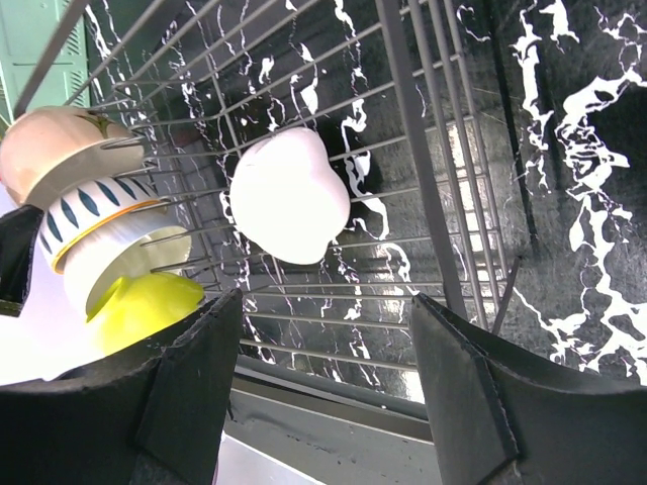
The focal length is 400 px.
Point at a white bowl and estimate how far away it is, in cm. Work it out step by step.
Pixel: (111, 253)
Edge pixels: (64, 286), (176, 225)
Size in the image = sqrt((176 - 64)^2 + (286 - 225)^2) = 128 px
Physical size: about 10.4 cm
Depth = focal length * physical size / size in the image = 400 * 10.4 / 128 = 32.5 cm
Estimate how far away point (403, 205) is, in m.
0.267
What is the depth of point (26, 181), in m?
0.299
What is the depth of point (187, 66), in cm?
35.4
